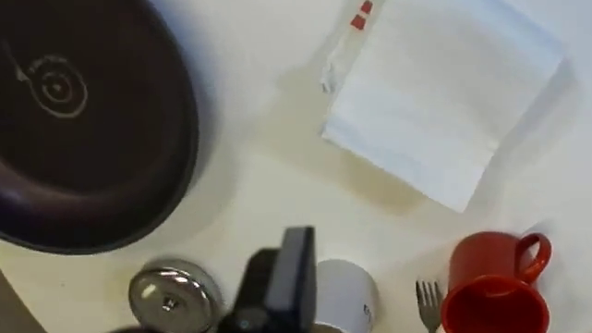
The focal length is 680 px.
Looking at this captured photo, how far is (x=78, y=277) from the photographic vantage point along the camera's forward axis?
775mm

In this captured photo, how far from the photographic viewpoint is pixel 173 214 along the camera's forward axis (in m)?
0.706

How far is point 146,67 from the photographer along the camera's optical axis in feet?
2.080

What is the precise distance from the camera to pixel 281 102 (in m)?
0.620

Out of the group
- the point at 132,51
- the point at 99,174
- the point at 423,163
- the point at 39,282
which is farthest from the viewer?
the point at 39,282

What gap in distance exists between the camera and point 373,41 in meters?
0.547

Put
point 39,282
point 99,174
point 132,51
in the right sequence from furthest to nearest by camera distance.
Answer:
point 39,282 > point 99,174 > point 132,51

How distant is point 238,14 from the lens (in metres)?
0.594

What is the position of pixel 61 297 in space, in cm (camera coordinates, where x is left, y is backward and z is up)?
(26.1, -79.5, -14.8)

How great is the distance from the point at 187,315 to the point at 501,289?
1.057 feet

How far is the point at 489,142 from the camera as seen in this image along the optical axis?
0.555 meters

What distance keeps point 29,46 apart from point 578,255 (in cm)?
54.6

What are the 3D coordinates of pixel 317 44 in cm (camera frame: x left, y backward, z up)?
(-1.9, -58.7, 10.5)

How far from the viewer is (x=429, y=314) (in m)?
0.682

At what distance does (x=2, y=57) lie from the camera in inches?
26.30

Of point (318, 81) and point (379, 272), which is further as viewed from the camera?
point (379, 272)

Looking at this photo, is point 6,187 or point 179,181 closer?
point 179,181

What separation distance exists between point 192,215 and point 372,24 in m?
0.280

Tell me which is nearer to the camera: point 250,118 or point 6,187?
point 250,118

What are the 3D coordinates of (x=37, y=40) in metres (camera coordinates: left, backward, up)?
(0.234, -0.651, 0.115)

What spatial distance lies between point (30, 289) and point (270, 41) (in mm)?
422

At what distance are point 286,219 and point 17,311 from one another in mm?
1229

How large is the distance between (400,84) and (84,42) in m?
0.292
